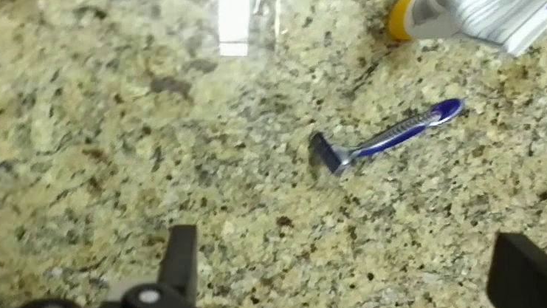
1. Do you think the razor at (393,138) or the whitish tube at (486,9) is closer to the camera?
the whitish tube
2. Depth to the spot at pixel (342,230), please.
43.9 centimetres
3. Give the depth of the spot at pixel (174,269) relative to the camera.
12.8 centimetres
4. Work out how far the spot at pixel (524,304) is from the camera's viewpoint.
14.3 centimetres
